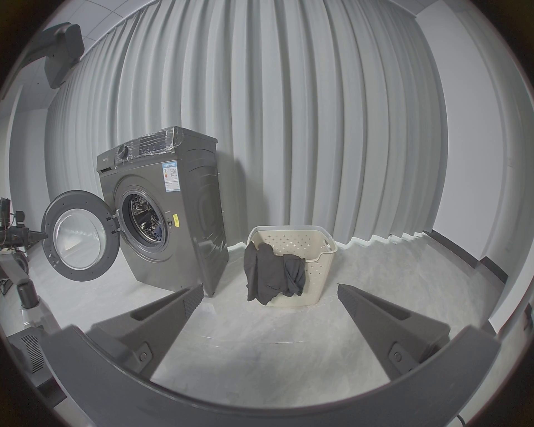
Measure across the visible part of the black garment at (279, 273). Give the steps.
Actual span ≈ 22.5 cm
Opposite edges: (245, 273), (304, 273)
Apparent span = 304 - 245 = 59 px
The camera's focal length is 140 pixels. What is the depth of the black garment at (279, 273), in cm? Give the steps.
Distance from the camera = focal length × actual span / apparent span = 140 × 22.5 / 59 = 53.4 cm
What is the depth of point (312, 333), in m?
0.51
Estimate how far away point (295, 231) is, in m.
0.78
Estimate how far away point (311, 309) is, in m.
0.64
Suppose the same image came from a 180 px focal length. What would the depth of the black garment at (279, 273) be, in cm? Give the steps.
Distance from the camera = focal length × actual span / apparent span = 180 × 22.5 / 59 = 68.6 cm
